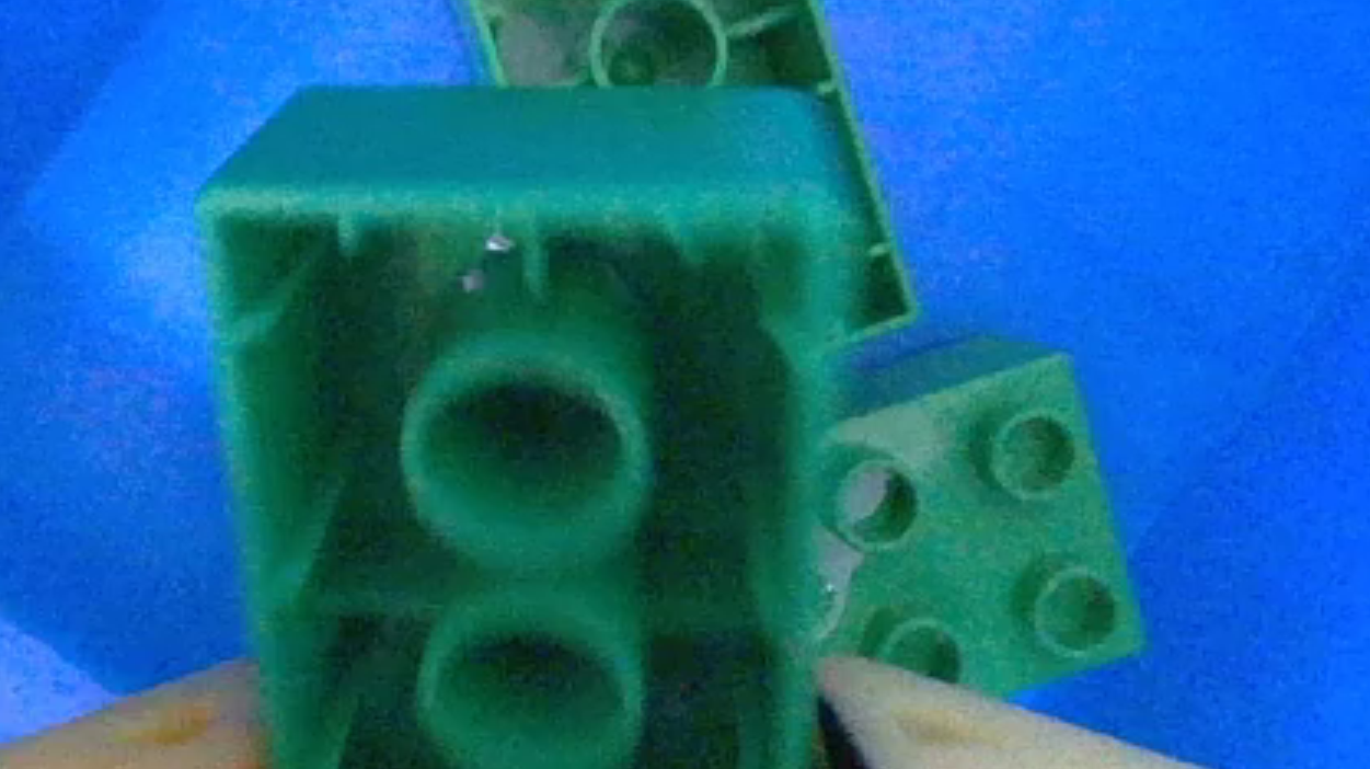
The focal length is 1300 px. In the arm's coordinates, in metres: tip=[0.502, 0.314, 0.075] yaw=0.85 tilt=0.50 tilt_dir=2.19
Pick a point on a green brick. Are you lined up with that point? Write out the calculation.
Green brick: at (533, 435)
Where the gripper would land: (554, 728)
Offset right in the picture ≈ -0.003 m
Offset up in the picture ≈ 0.024 m
Picture right, in the arm's axes = (cos(yaw), sin(yaw)) = (cos(0.85), sin(0.85)) = (0.660, 0.751)
Picture up, in the arm's axes = (-sin(yaw), cos(yaw)) = (-0.751, 0.660)
Move = offset right × picture right + offset up × picture up = -0.003 × (0.660, 0.751) + 0.024 × (-0.751, 0.660) = (-0.020, 0.014) m
Goal = tip + move = (0.502, 0.314) + (-0.020, 0.014) = (0.482, 0.328) m
Distance to move = √((-0.020)² + 0.014²) = 0.024 m
Lined up (within 0.02 m)? 0.024 ≥ 0.02, so no
